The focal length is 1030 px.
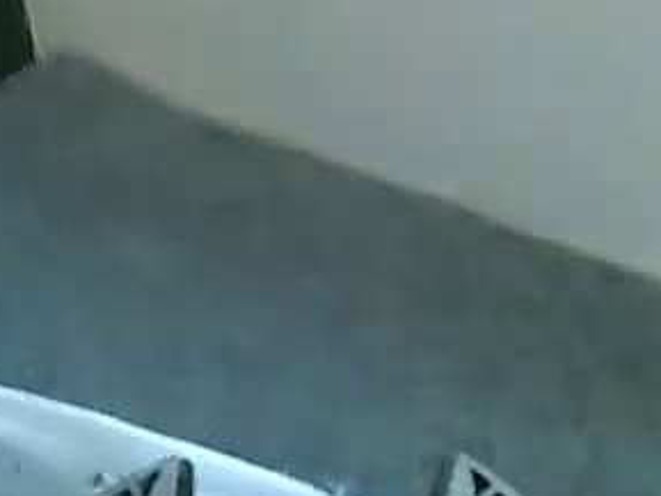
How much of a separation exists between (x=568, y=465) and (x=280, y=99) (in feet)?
1.029

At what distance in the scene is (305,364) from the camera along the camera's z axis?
494 mm

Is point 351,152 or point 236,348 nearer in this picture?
point 236,348

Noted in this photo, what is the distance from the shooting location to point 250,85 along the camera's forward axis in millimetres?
669

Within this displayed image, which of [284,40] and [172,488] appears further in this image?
[284,40]

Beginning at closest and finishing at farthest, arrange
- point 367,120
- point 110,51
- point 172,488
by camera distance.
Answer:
point 172,488 < point 367,120 < point 110,51

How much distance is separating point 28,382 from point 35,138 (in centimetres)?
24.6

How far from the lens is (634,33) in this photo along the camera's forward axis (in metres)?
0.476

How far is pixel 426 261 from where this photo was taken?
0.561 meters

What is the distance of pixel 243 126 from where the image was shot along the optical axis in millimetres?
692

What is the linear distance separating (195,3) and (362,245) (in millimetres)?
209

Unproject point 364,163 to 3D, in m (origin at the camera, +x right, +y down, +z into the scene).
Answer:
(0.021, -0.052, 0.636)

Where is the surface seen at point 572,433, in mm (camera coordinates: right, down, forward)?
(106, 82, 458)

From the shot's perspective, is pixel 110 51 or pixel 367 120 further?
pixel 110 51

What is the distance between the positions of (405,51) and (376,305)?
143mm

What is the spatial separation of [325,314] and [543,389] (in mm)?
114

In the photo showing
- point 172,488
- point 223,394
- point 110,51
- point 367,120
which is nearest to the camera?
point 172,488

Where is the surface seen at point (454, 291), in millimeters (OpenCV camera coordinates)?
(64, 23, 540)

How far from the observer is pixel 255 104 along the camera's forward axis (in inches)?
26.55

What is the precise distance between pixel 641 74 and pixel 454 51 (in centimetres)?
10.2

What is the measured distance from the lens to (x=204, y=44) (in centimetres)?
67.9

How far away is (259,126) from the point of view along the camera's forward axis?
2.242 feet

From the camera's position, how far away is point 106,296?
1.782ft
